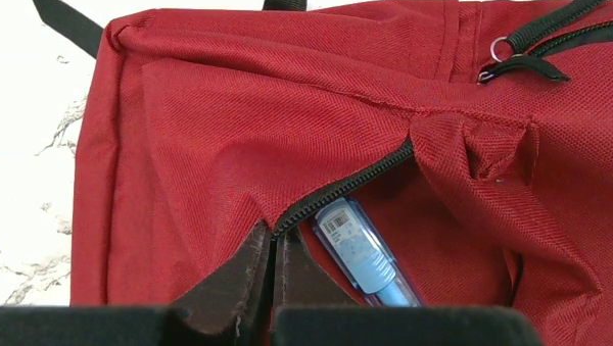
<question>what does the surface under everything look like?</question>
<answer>white with grey marble-like veins</answer>
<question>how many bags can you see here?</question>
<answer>there's just one bag.</answer>
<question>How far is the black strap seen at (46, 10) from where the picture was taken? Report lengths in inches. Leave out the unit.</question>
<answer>13.6</answer>
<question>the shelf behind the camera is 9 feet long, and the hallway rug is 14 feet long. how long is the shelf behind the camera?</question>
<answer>the shelf is 9 feet long.</answer>
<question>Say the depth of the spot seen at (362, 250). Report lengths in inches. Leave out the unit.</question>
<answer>8.5</answer>
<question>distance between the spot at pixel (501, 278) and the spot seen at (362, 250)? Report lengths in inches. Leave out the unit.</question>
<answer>2.6</answer>
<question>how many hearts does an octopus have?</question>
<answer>an octopus has three hearts.</answer>
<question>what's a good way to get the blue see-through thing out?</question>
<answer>hold the fabric opening wide and slide it out gently so it doesn't snag on the zip.</answer>
